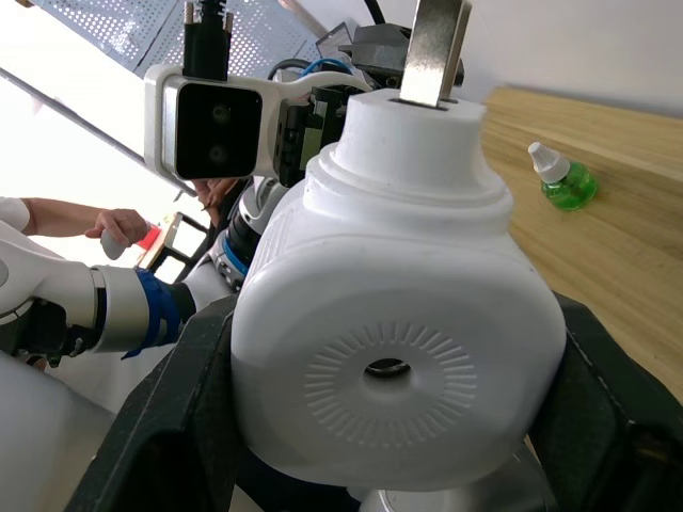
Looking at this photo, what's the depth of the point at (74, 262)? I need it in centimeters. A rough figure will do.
31
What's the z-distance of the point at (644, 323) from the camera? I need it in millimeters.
325
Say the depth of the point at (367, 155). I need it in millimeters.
66
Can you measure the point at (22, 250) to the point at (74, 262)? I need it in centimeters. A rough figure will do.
4
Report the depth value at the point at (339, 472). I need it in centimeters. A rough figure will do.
8
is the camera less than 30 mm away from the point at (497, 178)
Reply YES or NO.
NO.
